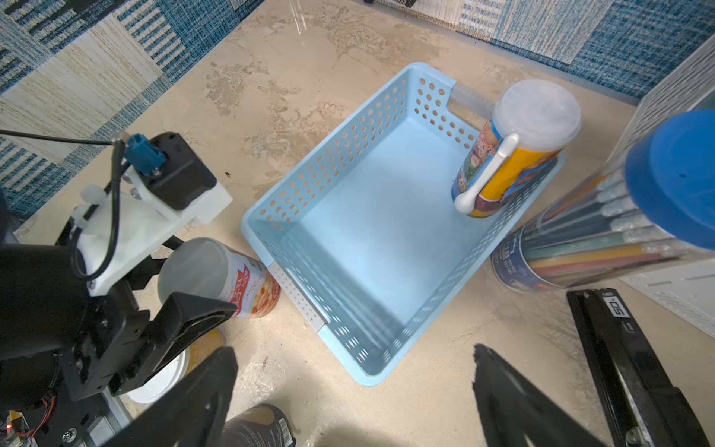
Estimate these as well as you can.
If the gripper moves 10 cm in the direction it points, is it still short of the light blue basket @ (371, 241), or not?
Yes.
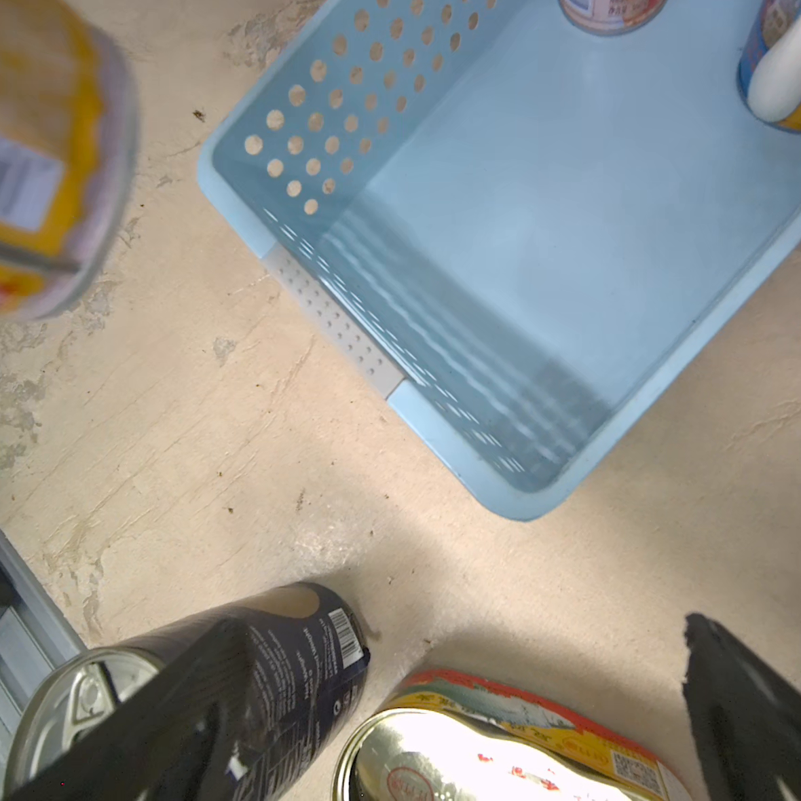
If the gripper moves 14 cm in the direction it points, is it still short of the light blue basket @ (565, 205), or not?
Yes.
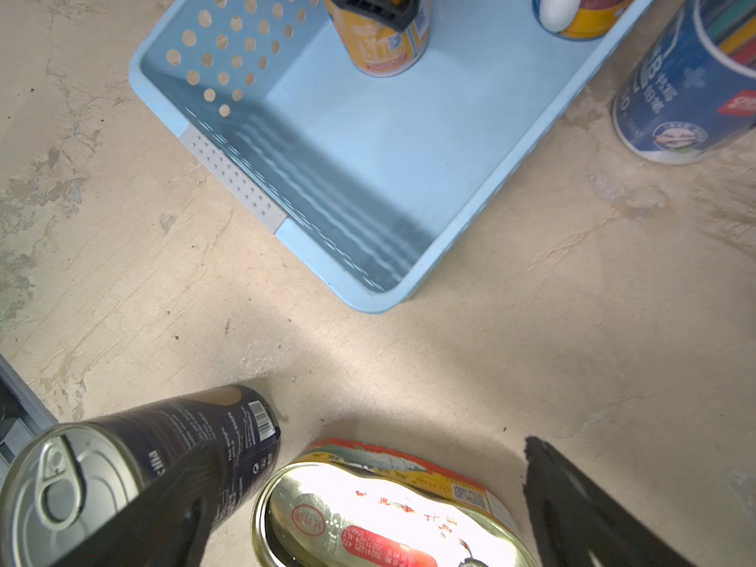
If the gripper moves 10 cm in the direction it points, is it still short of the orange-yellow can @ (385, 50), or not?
Yes.
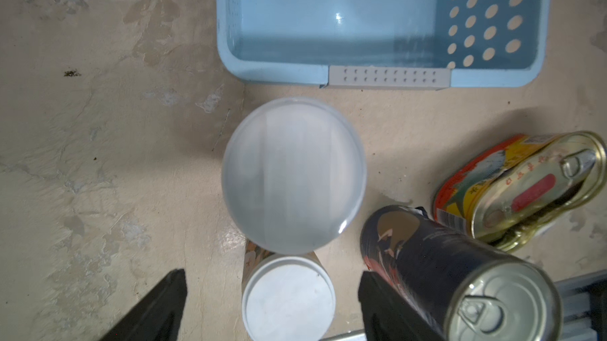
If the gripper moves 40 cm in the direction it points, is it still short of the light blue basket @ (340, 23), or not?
No.
